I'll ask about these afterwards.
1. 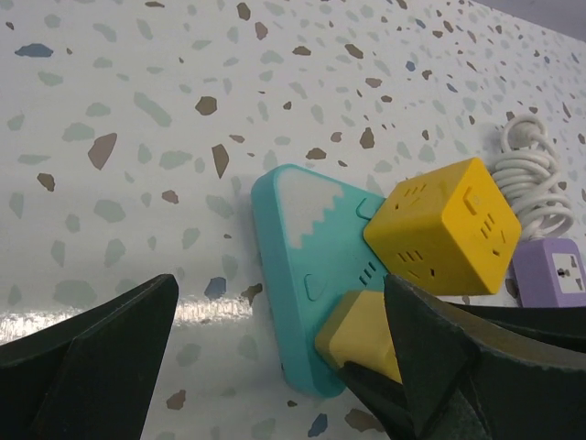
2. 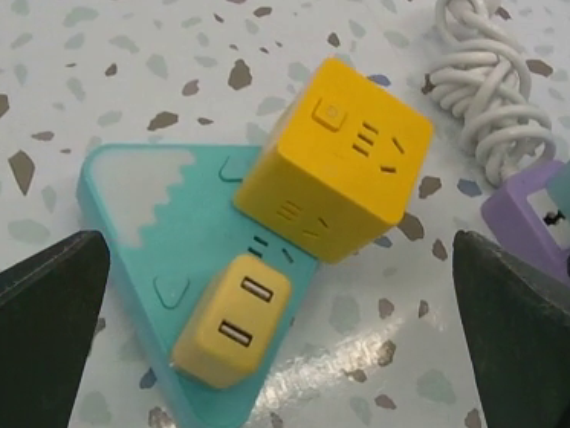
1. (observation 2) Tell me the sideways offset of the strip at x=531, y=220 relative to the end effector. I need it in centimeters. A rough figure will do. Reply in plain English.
In the left-right direction, the strip at x=531, y=220 is displaced from the claw by 13 cm right.
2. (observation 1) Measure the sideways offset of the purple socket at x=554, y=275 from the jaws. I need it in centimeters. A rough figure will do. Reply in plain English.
The sideways correction needed to align the end effector with the purple socket at x=554, y=275 is 22 cm right.
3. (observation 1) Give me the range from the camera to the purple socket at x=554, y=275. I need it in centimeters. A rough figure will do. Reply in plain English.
The purple socket at x=554, y=275 has a depth from the camera of 29 cm.
